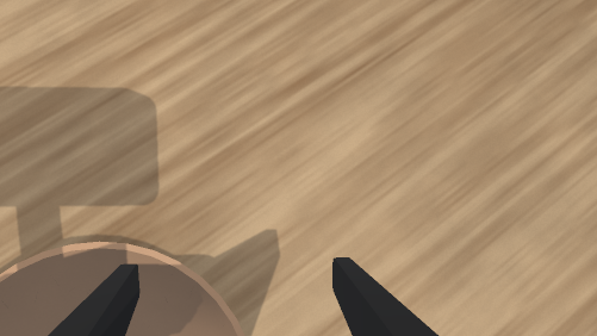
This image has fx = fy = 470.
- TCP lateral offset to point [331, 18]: Right 6.0 centimeters.
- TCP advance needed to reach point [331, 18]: 13.9 centimeters.
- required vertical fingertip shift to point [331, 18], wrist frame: Up 10.6 centimeters.
